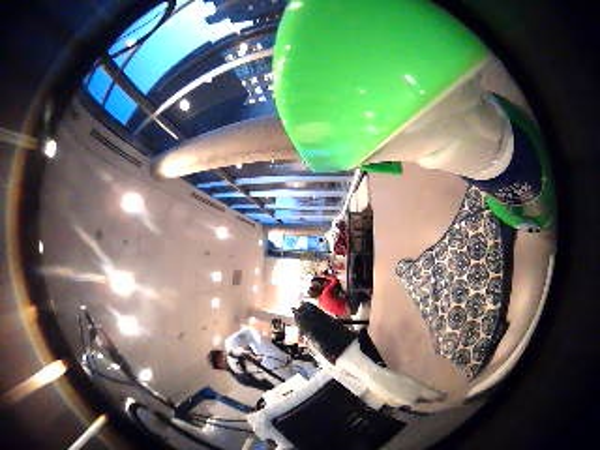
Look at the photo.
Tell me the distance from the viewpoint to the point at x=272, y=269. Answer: around 650 centimetres
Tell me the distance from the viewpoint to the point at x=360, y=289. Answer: around 139 centimetres
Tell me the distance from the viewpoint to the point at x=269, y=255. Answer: around 679 centimetres
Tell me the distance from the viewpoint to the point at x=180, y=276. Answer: around 275 centimetres
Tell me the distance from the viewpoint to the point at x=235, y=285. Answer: around 480 centimetres
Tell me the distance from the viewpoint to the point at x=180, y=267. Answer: around 280 centimetres
